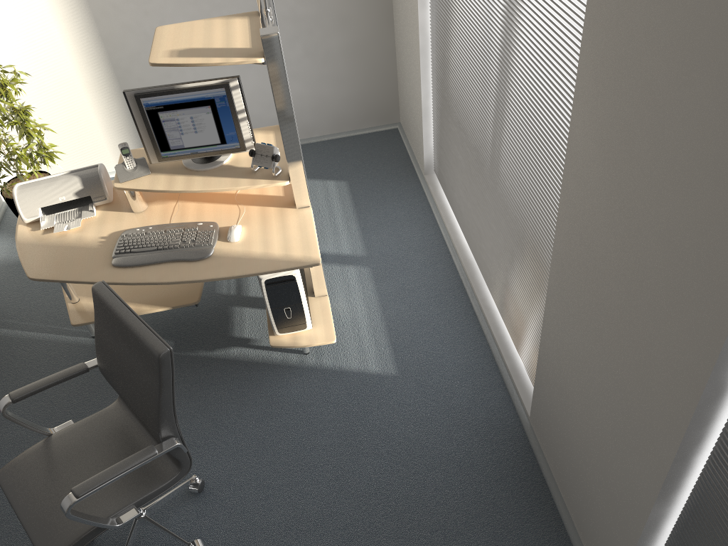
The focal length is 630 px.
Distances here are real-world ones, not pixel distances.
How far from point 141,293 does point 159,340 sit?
1.43 metres

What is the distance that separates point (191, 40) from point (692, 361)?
2288 millimetres

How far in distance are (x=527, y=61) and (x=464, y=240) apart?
162 cm

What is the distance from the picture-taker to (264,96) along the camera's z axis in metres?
4.57

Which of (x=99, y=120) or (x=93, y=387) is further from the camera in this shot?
(x=99, y=120)

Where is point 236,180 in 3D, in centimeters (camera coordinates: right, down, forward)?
(-59, -43, 293)

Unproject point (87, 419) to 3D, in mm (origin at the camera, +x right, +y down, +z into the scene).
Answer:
(-1081, 574, 2467)

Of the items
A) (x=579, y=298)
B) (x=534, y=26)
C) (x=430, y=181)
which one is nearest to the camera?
(x=579, y=298)

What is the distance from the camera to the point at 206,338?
3438mm

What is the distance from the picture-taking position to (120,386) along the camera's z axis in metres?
2.26

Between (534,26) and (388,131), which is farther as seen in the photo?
(388,131)

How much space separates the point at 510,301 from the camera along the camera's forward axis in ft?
9.85

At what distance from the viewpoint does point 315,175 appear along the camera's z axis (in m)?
4.51

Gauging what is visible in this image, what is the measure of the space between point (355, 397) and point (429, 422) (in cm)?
38

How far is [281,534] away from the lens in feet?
8.46

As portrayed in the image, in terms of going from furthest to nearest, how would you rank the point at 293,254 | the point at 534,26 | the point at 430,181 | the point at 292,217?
the point at 430,181
the point at 292,217
the point at 293,254
the point at 534,26

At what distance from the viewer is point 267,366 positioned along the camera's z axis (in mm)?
3245

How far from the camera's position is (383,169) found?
177 inches

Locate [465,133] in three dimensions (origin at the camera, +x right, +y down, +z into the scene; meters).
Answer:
(0.52, -0.72, 3.25)

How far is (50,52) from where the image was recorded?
4.13 meters

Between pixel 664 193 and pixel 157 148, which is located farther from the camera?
pixel 157 148

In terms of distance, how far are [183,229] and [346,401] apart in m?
1.12

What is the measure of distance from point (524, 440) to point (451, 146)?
5.54 feet
